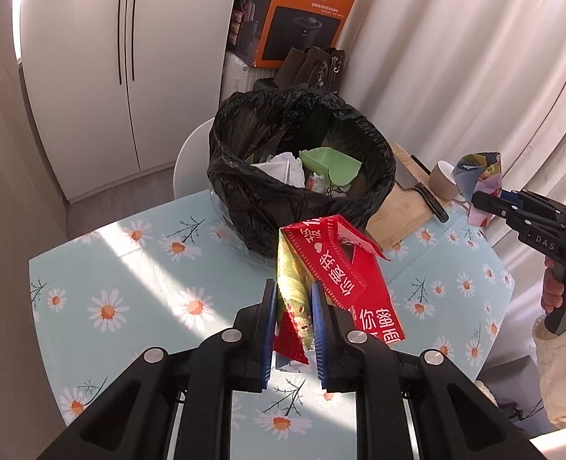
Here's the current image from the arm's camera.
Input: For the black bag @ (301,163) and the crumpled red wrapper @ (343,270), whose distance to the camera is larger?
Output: The black bag.
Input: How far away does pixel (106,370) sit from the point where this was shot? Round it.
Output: About 9 in.
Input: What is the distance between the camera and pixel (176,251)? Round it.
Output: About 14 in.
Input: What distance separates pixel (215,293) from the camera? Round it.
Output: About 13 in.
